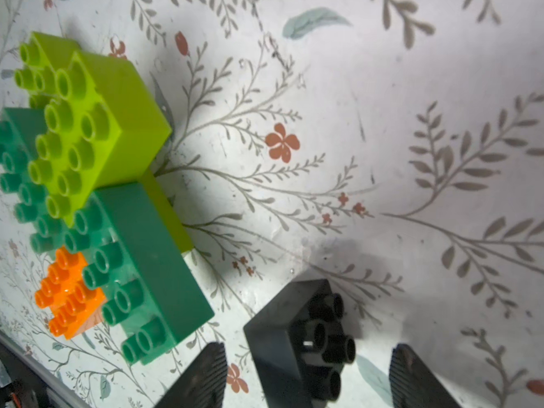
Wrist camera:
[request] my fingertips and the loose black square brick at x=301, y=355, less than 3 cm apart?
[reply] Yes
